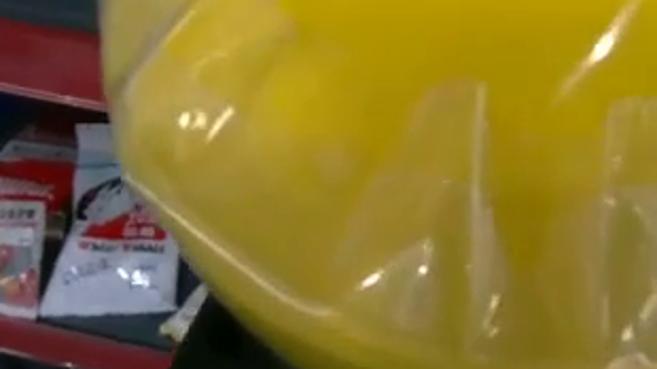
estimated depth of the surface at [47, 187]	78.5 cm.
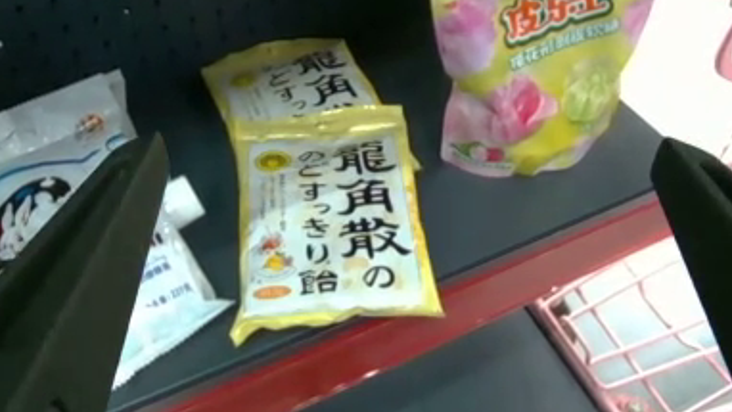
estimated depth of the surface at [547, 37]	42.9 cm.
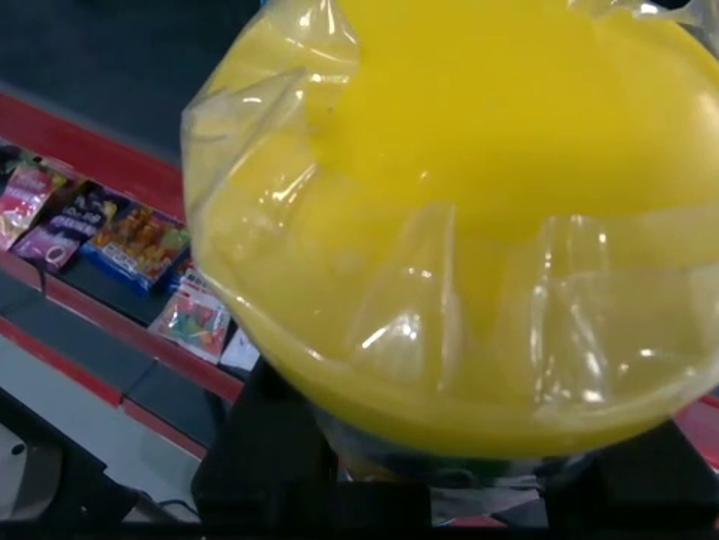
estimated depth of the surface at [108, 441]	114.1 cm.
